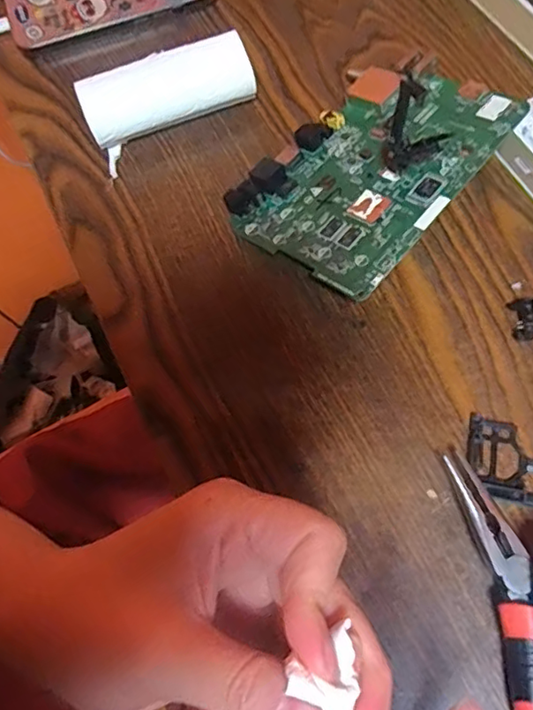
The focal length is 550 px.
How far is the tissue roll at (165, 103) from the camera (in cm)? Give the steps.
Endpoints: (90, 132), (252, 66)
Physical span: about 11.0 cm
Apparent span = sqrt((252 - 90)^2 + (132 - 66)^2) = 175 px
Distance = focal length * physical span / apparent span = 550 * 11.0 / 175 = 34.6 cm
